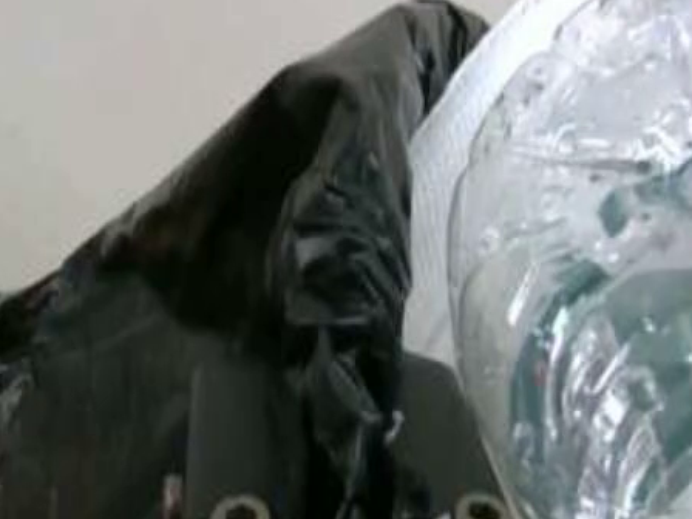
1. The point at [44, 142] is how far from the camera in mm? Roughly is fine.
Approx. 587 millimetres
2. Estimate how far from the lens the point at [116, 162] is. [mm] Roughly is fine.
Approx. 605 millimetres
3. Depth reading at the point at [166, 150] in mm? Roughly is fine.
Approx. 606 millimetres
